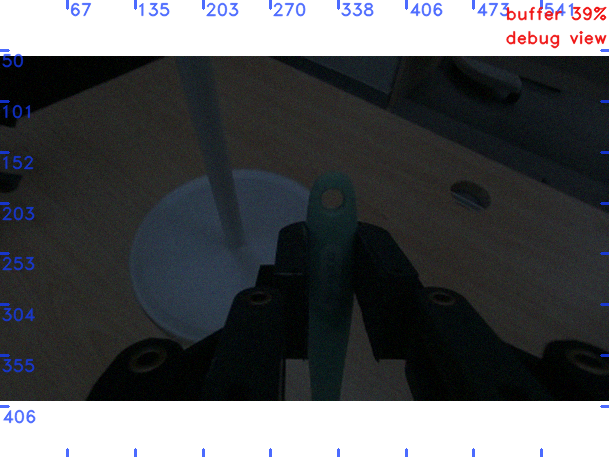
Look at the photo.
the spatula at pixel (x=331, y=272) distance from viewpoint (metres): 0.108
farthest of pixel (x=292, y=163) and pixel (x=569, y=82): pixel (x=569, y=82)
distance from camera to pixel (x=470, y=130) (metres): 1.442
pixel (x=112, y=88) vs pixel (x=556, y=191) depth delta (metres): 0.090
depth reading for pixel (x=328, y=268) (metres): 0.107
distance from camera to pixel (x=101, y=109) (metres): 0.455
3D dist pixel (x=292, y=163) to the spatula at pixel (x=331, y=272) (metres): 0.315
